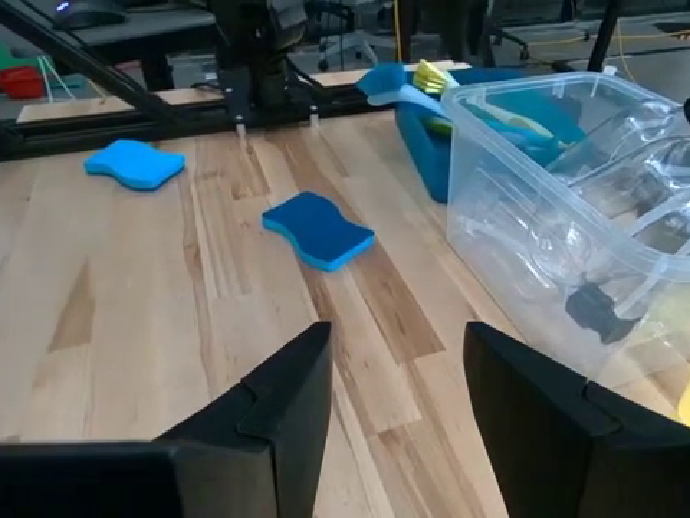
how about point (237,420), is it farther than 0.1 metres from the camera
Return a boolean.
false
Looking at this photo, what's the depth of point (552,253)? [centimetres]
Estimated at 33.4 centimetres.
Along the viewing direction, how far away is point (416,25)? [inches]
I'd estimate 117.7 inches.
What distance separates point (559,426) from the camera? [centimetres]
Somewhere near 6.4 centimetres.
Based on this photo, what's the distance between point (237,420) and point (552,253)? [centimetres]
Around 31.9 centimetres, point to point.
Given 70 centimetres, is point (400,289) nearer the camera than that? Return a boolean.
true
